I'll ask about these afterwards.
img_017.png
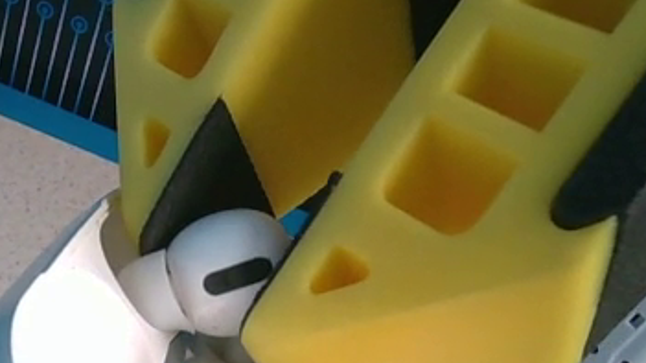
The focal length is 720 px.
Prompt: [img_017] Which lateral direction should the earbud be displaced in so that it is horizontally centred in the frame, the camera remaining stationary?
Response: Right.

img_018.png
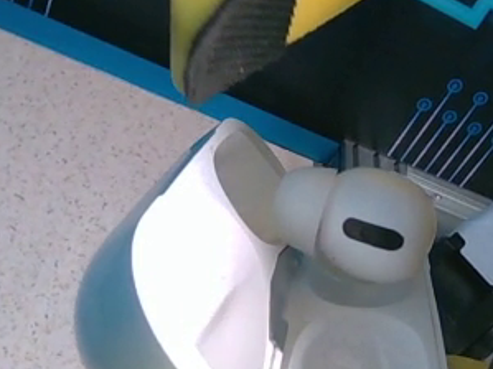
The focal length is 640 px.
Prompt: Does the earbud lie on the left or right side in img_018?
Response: Right.

